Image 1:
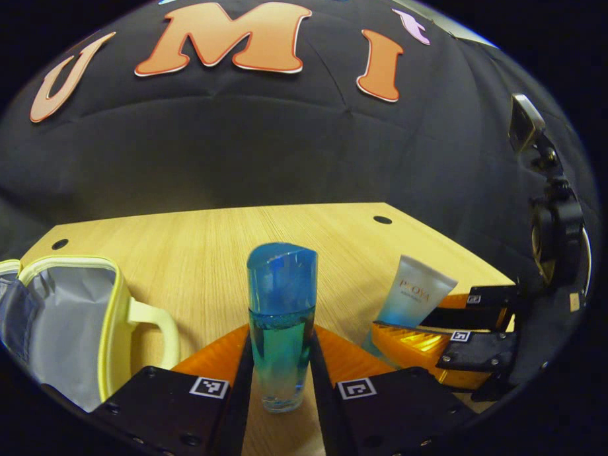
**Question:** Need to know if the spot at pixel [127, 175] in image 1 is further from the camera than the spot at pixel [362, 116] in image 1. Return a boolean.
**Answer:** false

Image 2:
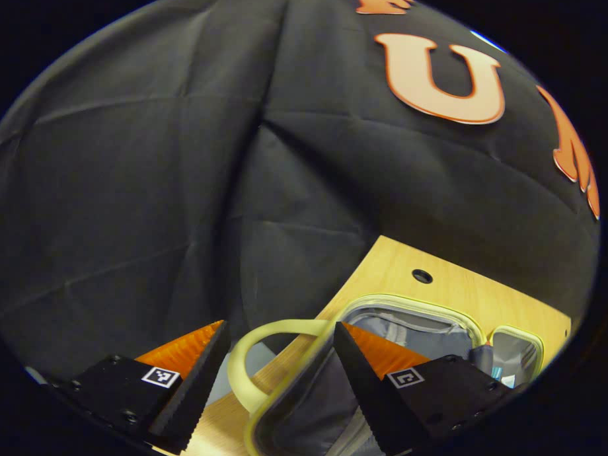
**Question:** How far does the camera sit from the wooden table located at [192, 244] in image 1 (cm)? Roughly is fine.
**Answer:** 35

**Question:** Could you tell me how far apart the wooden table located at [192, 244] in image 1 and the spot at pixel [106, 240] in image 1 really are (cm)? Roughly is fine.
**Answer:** 22

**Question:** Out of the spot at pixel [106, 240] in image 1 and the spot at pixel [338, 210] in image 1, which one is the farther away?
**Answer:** spot at pixel [338, 210] in image 1

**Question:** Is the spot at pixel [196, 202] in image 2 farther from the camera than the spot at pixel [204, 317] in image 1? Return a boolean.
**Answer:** true

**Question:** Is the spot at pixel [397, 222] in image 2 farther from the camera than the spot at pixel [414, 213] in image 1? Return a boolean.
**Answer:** false

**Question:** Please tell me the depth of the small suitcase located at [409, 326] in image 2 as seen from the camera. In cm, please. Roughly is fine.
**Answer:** 23

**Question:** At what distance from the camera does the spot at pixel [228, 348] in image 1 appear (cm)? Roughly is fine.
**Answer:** 10

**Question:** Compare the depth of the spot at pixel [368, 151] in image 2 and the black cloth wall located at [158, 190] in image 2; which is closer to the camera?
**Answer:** black cloth wall located at [158, 190] in image 2

